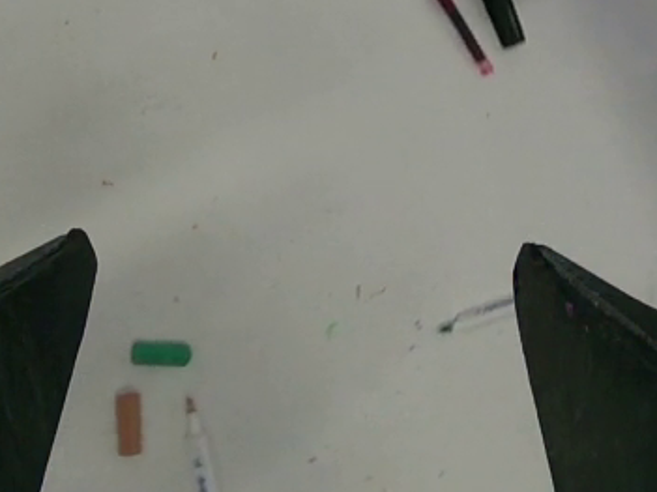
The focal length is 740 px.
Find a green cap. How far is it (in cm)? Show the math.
Position in the image: (154, 352)
Edge pixels: (131, 353), (191, 353)
Size in the image = 191 − 131 = 60 px
Real size ≈ 3.2 cm
Distance from the camera = focal length × real size / size in the image = 740 × 3.2 / 60 = 39.5 cm
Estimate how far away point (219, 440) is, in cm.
40.9
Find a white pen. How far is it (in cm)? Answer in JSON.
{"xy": [204, 464], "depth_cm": 39.9}
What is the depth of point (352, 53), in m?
0.520
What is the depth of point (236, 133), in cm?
45.8
